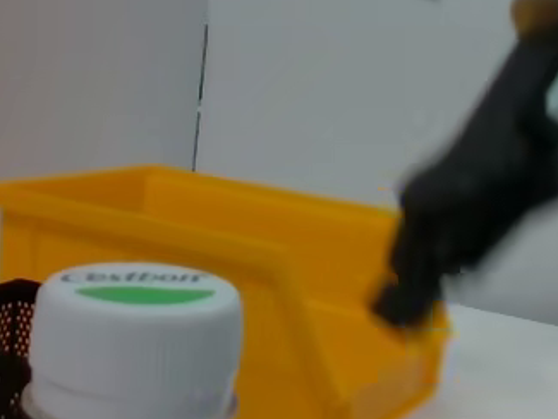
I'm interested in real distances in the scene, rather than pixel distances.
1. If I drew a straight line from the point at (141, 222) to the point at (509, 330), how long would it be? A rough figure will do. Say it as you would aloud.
Forty centimetres.
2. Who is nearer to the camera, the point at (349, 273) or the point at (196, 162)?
The point at (349, 273).
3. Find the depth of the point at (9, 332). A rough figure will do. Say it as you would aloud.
Forty-two centimetres.
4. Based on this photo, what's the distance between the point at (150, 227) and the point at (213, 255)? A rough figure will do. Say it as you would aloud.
Four centimetres.
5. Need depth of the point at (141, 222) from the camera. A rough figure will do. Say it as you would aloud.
Fifty centimetres.
